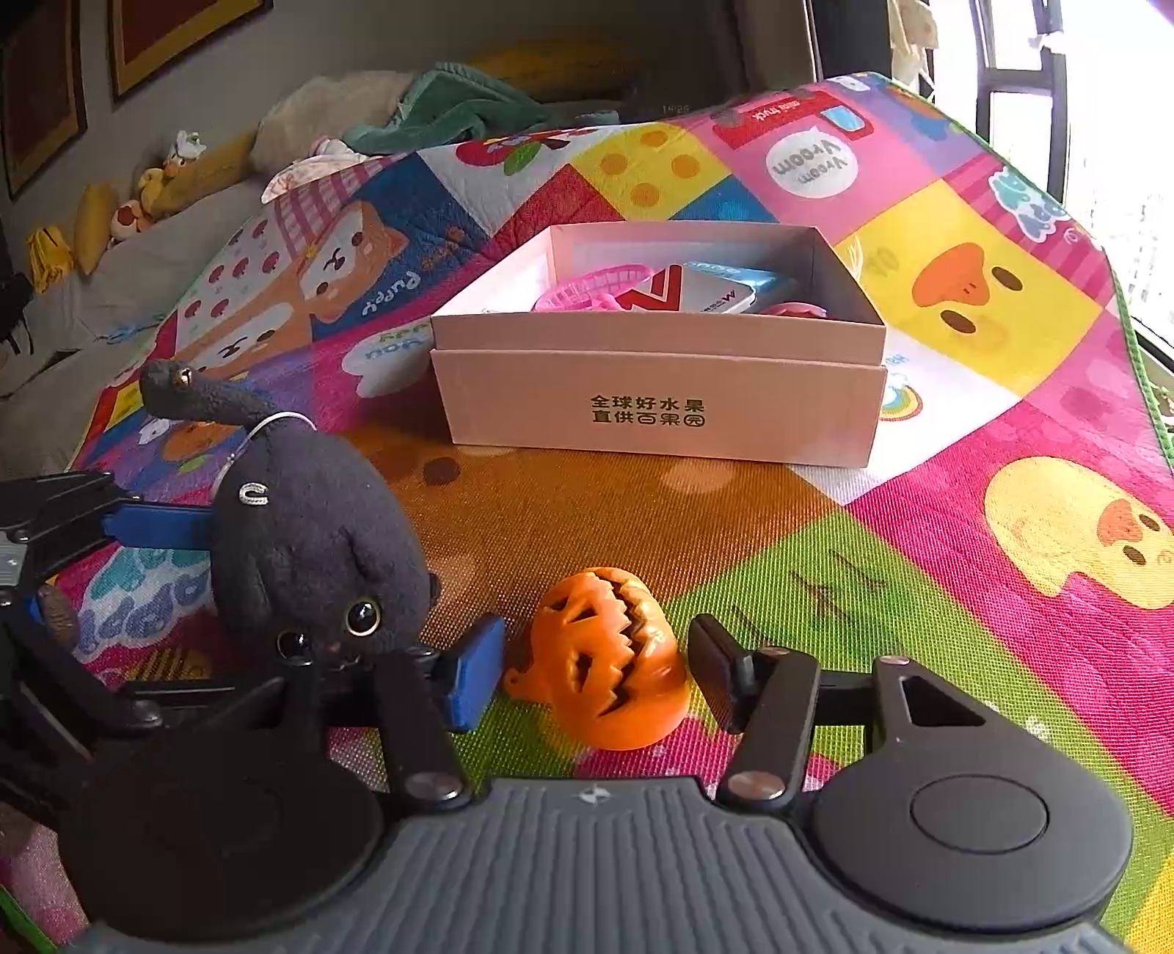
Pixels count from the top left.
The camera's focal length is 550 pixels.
How wide is the orange toy pumpkin from the gripper's point of view? 4.9 centimetres.
For the red-and-white packet and the pink cardboard box, which is farther from the camera? The red-and-white packet.
Of the green cloth and the orange toy pumpkin, which is a longer way from the camera? The green cloth.
